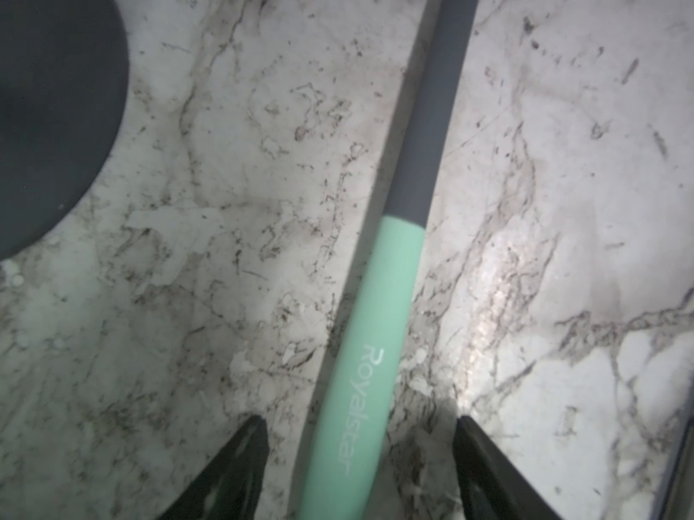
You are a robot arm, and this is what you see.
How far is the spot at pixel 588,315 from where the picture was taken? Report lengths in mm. 96 millimeters
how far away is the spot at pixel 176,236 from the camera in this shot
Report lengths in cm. 10.0 centimeters
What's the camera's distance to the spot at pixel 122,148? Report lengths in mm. 103 millimeters
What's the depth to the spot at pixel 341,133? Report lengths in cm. 10.3 centimeters
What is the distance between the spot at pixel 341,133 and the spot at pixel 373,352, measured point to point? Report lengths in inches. 2.8 inches
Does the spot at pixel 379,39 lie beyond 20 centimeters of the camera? no
